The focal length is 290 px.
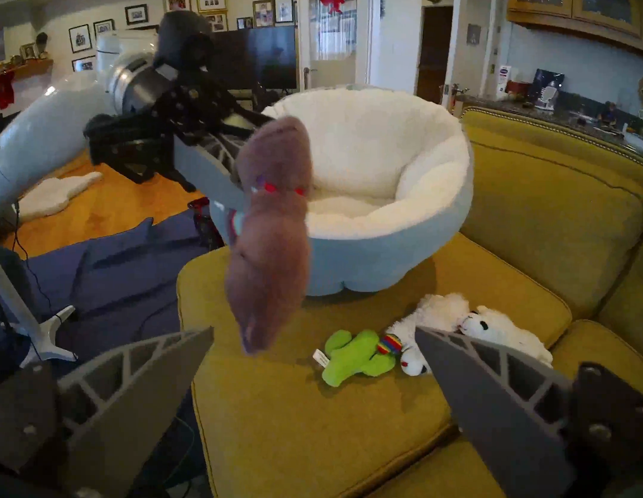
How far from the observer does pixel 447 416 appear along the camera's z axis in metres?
0.381

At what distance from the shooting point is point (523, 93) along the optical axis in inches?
63.99

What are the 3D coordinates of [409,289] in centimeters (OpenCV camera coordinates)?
(16.7, 7.6, 54.4)

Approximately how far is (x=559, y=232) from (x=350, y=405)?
0.561 metres

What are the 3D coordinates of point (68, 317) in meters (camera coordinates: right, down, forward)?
(-1.314, 0.357, 1.305)

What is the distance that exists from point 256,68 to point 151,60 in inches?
177.10

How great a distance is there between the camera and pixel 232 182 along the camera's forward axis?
0.159 metres

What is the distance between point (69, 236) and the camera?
2.019 metres

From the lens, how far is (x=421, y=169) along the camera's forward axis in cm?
53.2

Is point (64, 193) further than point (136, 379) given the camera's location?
Yes

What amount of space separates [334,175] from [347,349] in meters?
0.371

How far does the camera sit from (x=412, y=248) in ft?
1.327

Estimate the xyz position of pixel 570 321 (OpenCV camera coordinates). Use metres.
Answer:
(0.477, 0.137, 0.491)

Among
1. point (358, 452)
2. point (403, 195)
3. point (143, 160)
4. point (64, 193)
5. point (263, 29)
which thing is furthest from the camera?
point (263, 29)

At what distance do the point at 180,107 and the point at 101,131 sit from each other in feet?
0.179

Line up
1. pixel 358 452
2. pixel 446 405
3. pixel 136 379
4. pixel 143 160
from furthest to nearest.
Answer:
pixel 446 405, pixel 358 452, pixel 143 160, pixel 136 379

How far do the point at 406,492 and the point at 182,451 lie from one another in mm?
869

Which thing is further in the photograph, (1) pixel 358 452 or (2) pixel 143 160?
(1) pixel 358 452

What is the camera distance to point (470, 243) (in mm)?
675

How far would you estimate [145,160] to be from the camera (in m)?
0.187

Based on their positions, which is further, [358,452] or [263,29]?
[263,29]

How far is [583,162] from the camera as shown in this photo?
58.0 centimetres

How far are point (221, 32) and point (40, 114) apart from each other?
477.9cm
